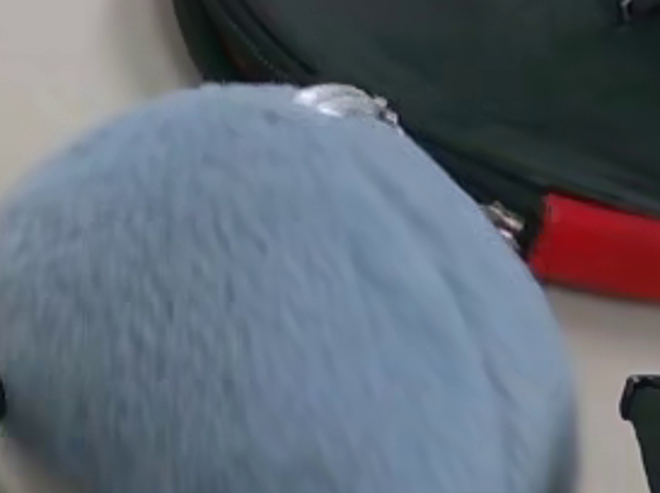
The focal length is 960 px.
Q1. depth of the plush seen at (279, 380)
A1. 3 in

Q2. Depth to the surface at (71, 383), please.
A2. 4 in

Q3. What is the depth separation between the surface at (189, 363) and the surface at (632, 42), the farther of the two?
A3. 5 in

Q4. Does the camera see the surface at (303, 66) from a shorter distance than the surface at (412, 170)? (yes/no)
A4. No

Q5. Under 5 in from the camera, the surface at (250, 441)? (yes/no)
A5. Yes

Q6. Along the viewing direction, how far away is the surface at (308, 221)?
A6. 4 in

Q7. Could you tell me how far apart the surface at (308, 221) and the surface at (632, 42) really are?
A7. 5 in

